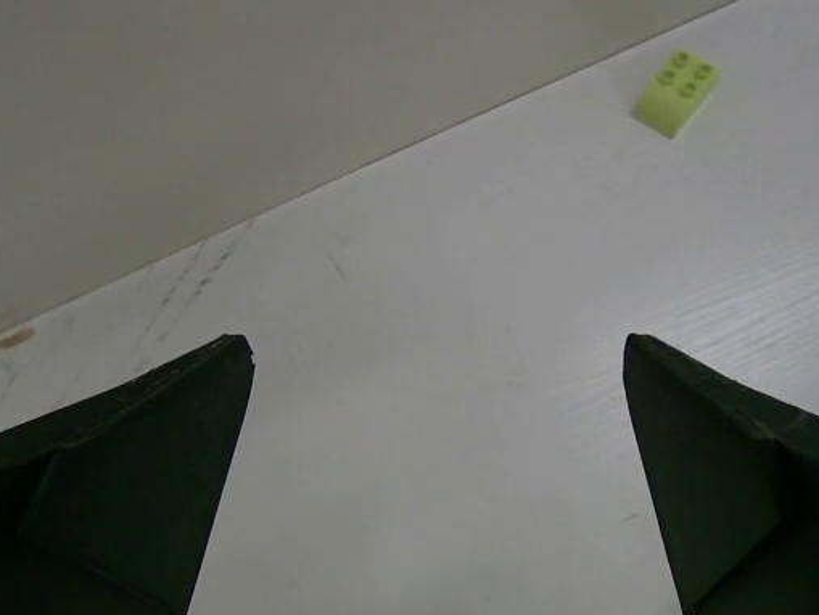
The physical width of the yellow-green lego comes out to 3.3 cm.
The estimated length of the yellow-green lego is 5.1 cm.
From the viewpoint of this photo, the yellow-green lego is 39.9 cm away.
